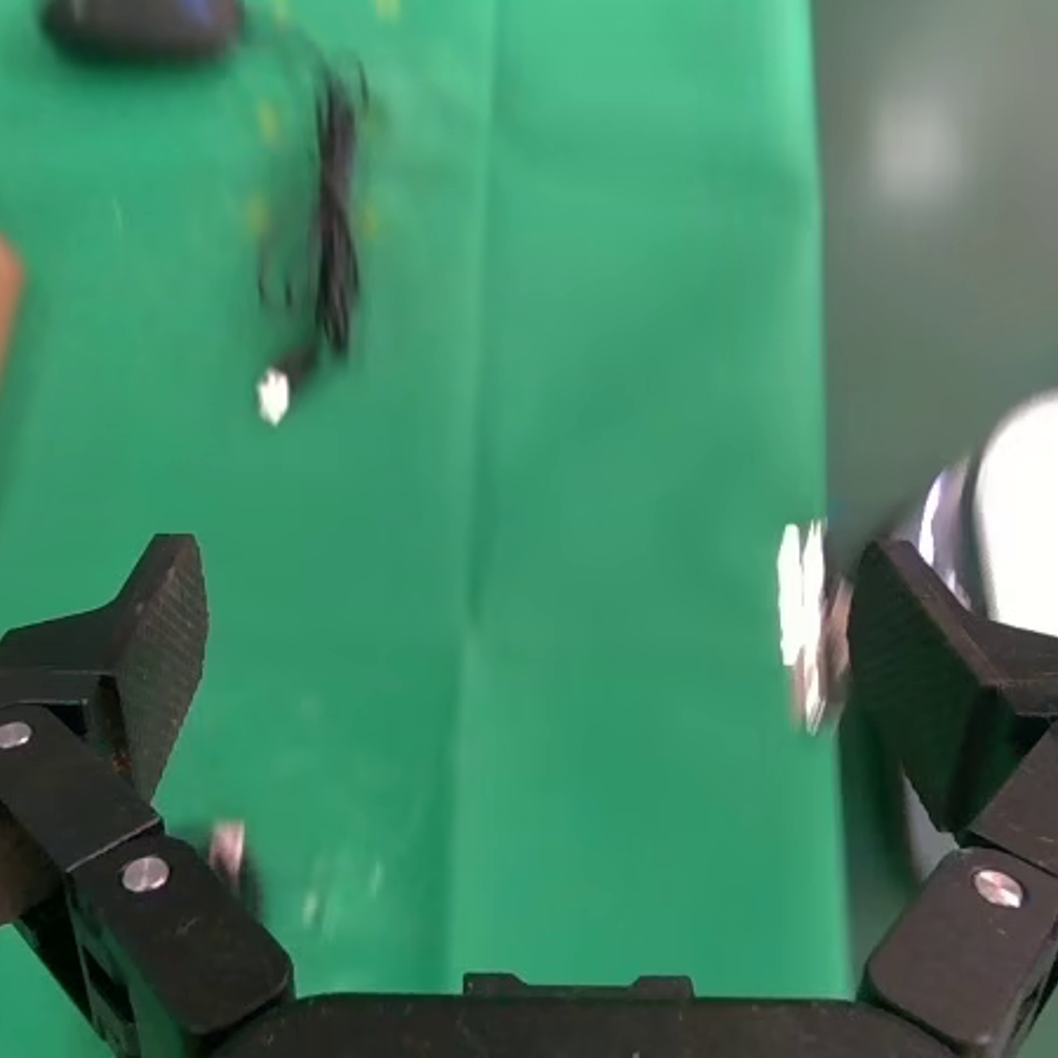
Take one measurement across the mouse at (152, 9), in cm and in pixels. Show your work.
Physical size ≈ 9.7 cm
Opposite edges: (43, 9), (243, 9)
Size in the image = 243 - 43 = 200 px
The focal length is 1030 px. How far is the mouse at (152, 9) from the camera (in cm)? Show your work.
Depth = focal length · physical size / size in the image = 1030 · 9.7 / 200 = 50.0 cm
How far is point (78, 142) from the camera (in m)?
0.496
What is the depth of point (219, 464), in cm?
44.0
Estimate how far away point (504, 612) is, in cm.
41.5
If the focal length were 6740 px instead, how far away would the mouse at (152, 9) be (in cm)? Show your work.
Depth = focal length · physical size / size in the image = 6740 · 9.7 / 200 = 326.9 cm
